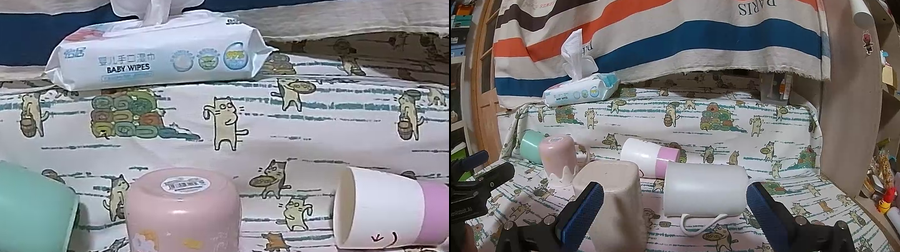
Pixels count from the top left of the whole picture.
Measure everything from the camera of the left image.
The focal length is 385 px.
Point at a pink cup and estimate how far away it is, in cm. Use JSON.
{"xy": [183, 241], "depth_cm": 24.1}
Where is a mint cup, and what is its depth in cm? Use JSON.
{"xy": [26, 212], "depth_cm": 31.1}
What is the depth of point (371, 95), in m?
0.384
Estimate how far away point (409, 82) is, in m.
0.434
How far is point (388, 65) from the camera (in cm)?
48.7
